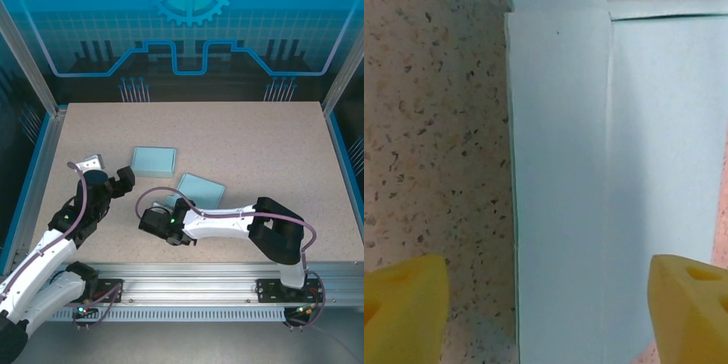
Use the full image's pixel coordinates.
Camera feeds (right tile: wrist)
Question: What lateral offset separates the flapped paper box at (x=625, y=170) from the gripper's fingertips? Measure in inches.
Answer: Right 1 inch.

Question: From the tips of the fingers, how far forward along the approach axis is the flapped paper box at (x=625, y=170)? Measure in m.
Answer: 0.05 metres.

